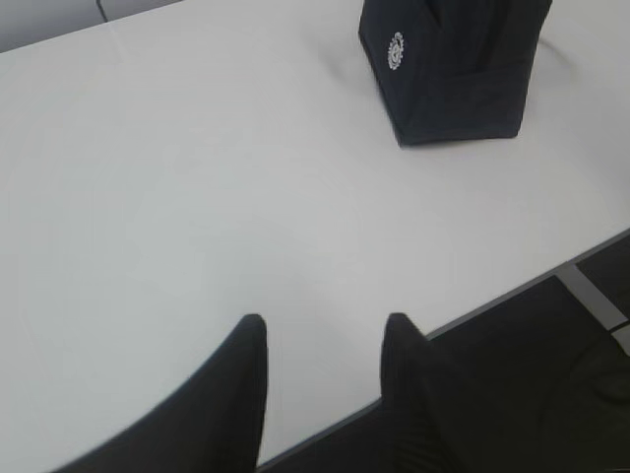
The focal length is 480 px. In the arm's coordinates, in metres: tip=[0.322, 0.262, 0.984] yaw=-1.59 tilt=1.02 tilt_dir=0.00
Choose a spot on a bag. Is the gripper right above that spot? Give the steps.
Bag: pixel (451, 61)
Going straight down, the gripper lands: below the picture
Gap right in the picture: about 0.110 m
Gap up in the picture: about 0.320 m
Picture right, in the arm's axes = (cos(yaw), sin(yaw)) = (cos(-1.59), sin(-1.59)) = (-0.019, -1.000)
Picture up, in the arm's axes = (-sin(yaw), cos(yaw)) = (1.000, -0.019)
Move = gap right * picture right + gap up * picture up = 0.110 * (-0.019, -1.000) + 0.320 * (1.000, -0.019) = (0.318, -0.116) m
New position = tip + move = (0.322, 0.262) + (0.318, -0.116) = (0.640, 0.146) m
Length of the move = sqrt(0.318^2 + (-0.116)^2) = 0.338 m
Lined up (within 0.02 m)? 0.338 >= 0.02, so no
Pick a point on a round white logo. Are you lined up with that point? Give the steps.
Round white logo: pixel (397, 46)
Going straight down, the gripper lands: below the picture
Gap right in the picture: about 0.068 m
Gap up in the picture: about 0.365 m
Picture right, in the arm's axes = (cos(yaw), sin(yaw)) = (cos(-1.59), sin(-1.59)) = (-0.019, -1.000)
Picture up, in the arm's axes = (-sin(yaw), cos(yaw)) = (1.000, -0.019)
Move = gap right * picture right + gap up * picture up = 0.068 * (-0.019, -1.000) + 0.365 * (1.000, -0.019) = (0.364, -0.075) m
New position = tip + move = (0.322, 0.262) + (0.364, -0.075) = (0.686, 0.187) m
Length of the move = sqrt(0.364^2 + (-0.075)^2) = 0.372 m
Lined up (within 0.02 m)? 0.372 >= 0.02, so no
